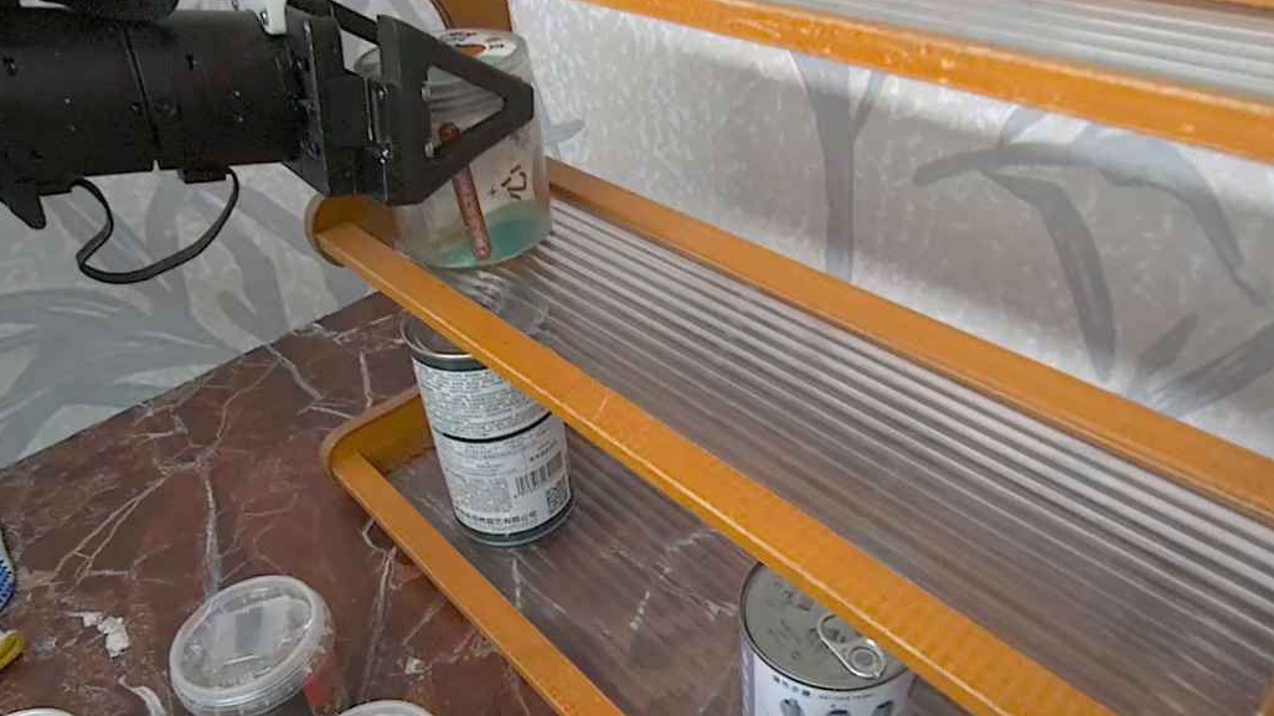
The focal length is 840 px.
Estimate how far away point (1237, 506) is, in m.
0.28
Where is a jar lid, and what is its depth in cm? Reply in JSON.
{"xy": [251, 645], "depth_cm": 39.2}
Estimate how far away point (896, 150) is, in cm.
55.8
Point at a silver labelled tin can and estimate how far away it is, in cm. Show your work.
Position in the image: (829, 686)
Edge pixels: (744, 691), (909, 690)
Apparent span = √((909 - 744)² + (691 - 690)²) = 165 px
Actual span ≈ 6.4 cm
Depth = focal length × actual span / apparent span = 840 × 6.4 / 165 = 32.6 cm
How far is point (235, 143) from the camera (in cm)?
34.9
